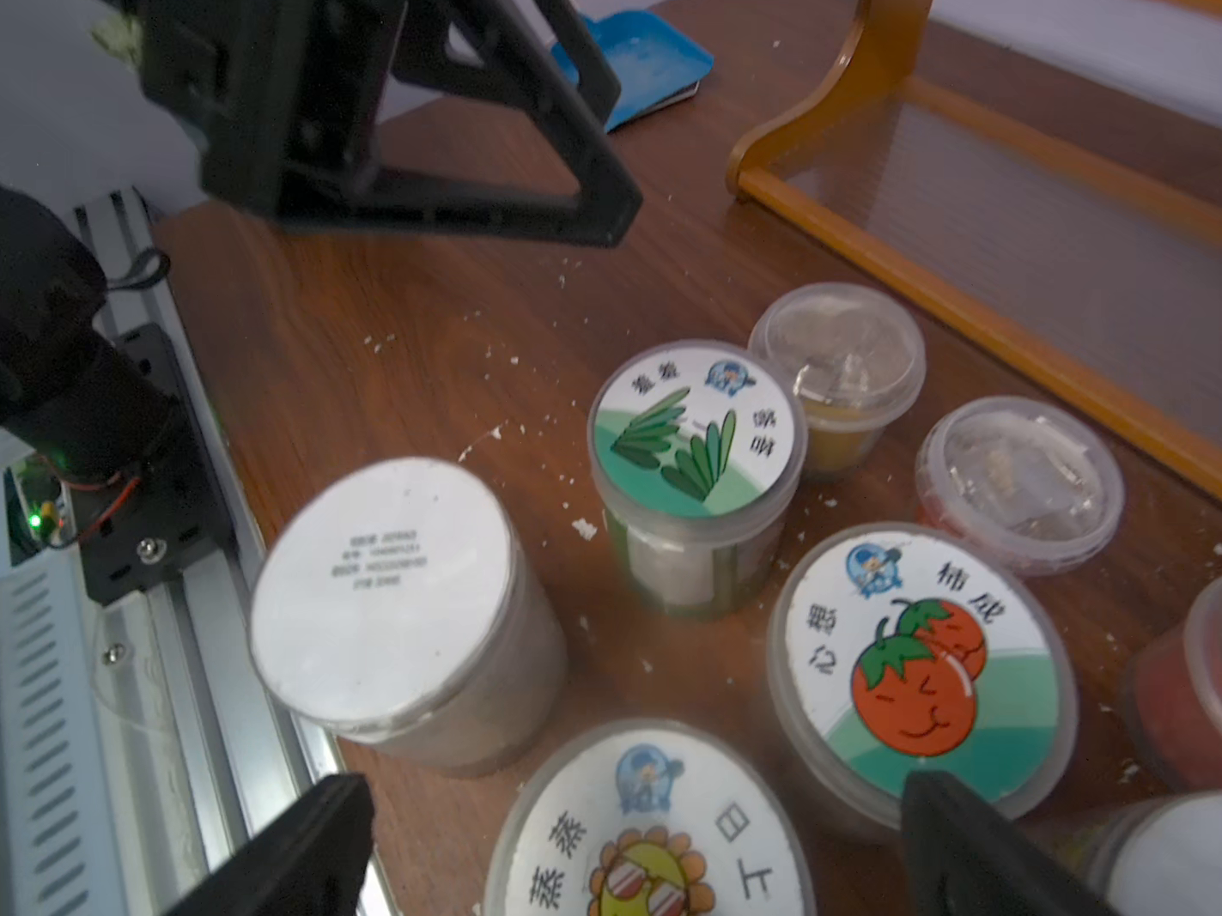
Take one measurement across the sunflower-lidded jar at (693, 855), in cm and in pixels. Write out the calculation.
Real span ≈ 7.9 cm
Edges: (494, 855), (802, 855)
Span in pixels = 802 − 494 = 308 px
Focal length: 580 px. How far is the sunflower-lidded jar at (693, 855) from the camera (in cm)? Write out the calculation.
Depth = focal length × real span / span in pixels = 580 × 7.9 / 308 = 14.9 cm
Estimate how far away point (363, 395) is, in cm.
36.6
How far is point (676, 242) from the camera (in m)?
0.428
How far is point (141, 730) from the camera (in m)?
0.260
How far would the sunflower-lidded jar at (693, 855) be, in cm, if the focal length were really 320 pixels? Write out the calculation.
Depth = focal length × real span / span in pixels = 320 × 7.9 / 308 = 8.2 cm
